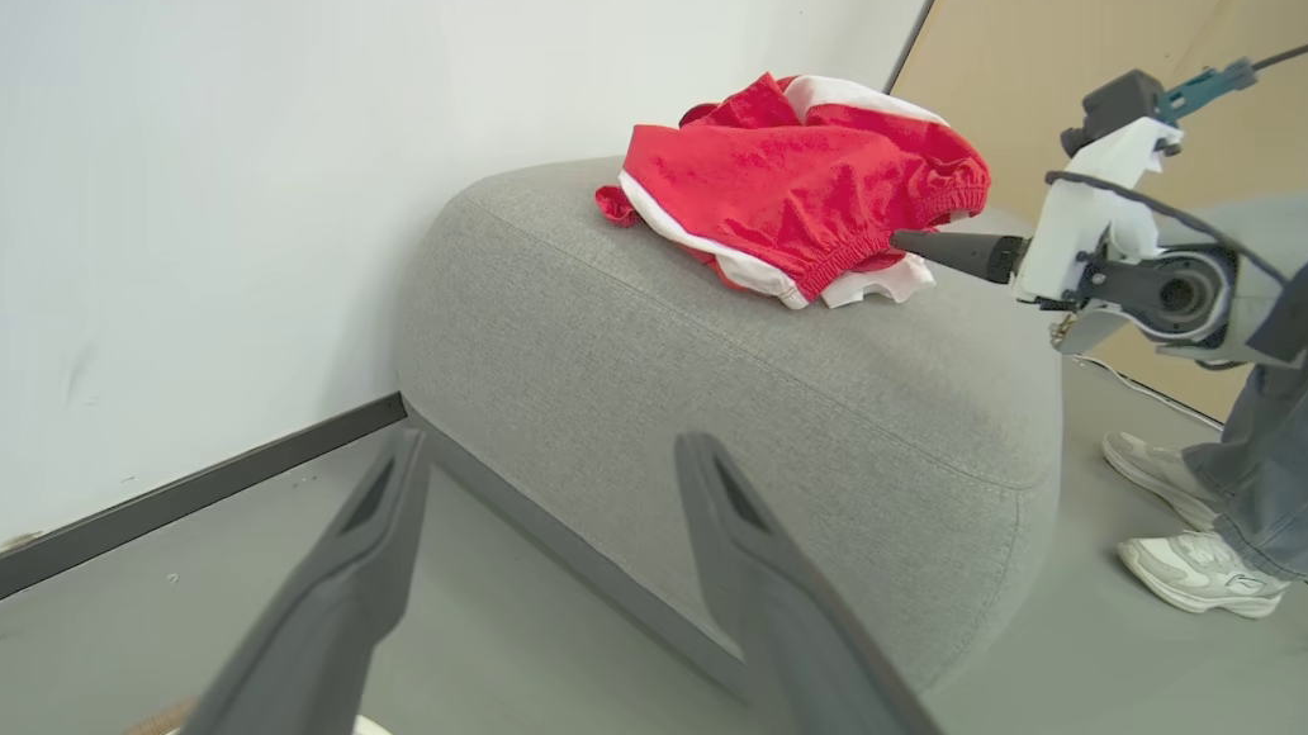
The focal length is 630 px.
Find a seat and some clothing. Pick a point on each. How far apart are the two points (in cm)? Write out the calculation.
Seat: at (767, 380), depth ≈ 41.5 cm
Clothing: at (792, 176), depth ≈ 43.3 cm
Gap in the image plane ≈ 14.3 cm
Depth gap = 43.3 - 41.5 = 1.8 cm
Straight-line distance = √(gap in the image plane² + depth gap²) = √(14.3² + 1.8²) = 14.4 cm
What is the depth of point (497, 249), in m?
0.52
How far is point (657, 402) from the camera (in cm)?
45.2
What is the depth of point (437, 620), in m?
0.57
